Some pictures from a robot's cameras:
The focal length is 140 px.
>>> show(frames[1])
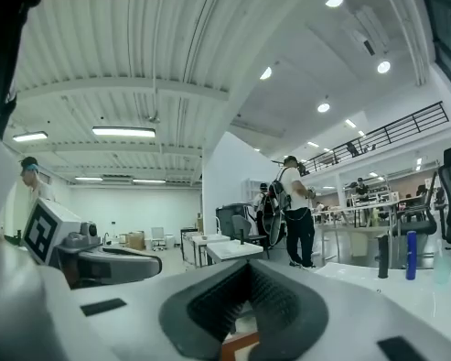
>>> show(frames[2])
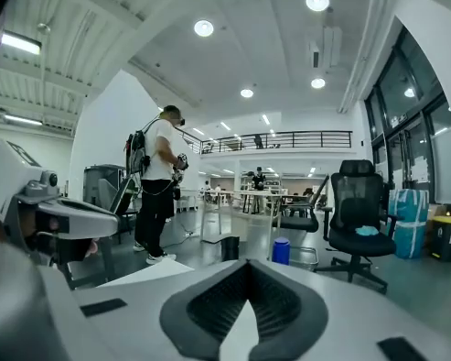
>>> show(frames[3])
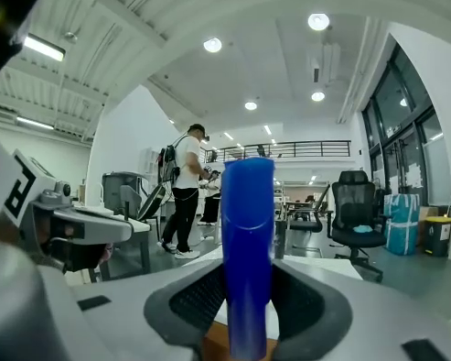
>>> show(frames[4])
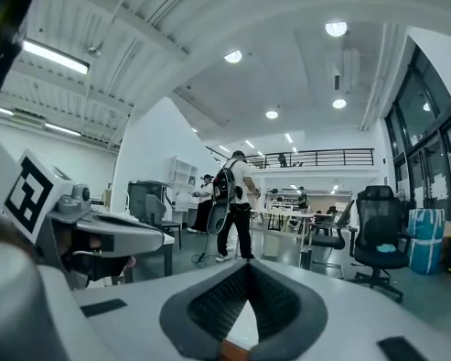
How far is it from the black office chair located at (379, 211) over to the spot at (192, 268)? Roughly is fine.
~2.2 m
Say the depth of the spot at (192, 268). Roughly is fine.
~1.5 m
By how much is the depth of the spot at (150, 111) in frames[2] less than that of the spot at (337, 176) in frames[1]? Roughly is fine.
1.1 m
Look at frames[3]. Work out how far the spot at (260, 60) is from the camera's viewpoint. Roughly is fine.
~3.8 m
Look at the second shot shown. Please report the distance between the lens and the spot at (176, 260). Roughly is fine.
~1.3 m
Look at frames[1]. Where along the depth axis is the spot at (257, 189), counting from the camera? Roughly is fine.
~4.0 m
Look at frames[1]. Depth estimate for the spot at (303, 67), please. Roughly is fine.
~3.4 m
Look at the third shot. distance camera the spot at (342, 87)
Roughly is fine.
~3.5 m
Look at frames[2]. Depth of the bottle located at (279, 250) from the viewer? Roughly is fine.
~0.2 m
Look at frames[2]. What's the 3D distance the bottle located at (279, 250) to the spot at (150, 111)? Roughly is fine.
~4.4 m
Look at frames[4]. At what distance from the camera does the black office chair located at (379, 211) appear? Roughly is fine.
~0.9 m
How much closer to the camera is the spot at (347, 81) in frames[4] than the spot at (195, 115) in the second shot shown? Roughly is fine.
4.8 m
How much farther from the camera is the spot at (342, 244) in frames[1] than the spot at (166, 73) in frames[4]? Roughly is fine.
0.3 m
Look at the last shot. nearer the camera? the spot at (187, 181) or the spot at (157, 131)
the spot at (157, 131)
